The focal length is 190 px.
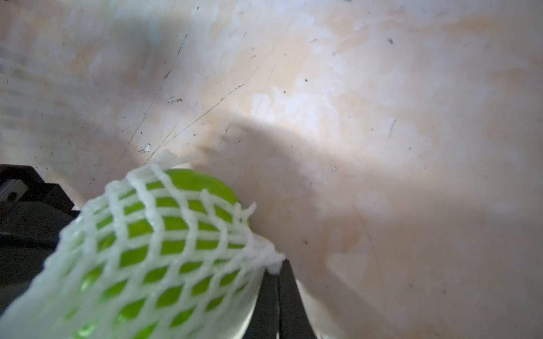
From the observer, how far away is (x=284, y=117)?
0.112 m

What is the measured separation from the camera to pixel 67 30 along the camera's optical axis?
0.223 meters

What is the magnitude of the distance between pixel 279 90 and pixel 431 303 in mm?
123

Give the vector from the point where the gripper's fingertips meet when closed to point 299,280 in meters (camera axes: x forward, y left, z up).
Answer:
(0.011, -0.014, -0.009)

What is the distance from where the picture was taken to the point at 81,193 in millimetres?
195

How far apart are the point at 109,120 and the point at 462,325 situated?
0.277m

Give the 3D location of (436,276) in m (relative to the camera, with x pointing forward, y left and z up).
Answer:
(0.083, -0.071, -0.045)

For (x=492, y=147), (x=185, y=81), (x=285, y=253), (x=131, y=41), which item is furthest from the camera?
(x=131, y=41)

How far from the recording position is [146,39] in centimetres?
16.6

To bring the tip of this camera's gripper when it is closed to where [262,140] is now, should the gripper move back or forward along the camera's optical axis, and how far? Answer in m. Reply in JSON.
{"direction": "forward", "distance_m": 0.022}

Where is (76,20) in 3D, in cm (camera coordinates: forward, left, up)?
(21.6, 22.5, 15.5)

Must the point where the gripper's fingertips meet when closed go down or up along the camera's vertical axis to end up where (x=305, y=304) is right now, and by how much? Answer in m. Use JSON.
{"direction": "down", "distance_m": 0.020}

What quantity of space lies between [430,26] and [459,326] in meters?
0.123

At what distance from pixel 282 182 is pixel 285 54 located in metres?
0.071

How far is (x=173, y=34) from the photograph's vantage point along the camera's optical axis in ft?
0.501

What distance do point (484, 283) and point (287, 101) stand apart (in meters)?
0.117

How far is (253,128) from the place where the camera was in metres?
0.120

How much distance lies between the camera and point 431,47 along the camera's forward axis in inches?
3.41

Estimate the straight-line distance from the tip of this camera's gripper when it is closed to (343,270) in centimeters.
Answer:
3.5

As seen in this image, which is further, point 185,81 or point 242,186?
point 185,81

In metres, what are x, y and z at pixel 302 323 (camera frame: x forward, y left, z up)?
(0.062, -0.009, -0.048)

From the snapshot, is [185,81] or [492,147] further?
[185,81]

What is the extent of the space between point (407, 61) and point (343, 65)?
29 mm

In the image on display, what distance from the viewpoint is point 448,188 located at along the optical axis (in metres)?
0.083

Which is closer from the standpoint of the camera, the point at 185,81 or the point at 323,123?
the point at 323,123

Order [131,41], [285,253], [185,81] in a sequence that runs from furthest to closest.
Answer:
1. [131,41]
2. [185,81]
3. [285,253]

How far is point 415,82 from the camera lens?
3.48 inches
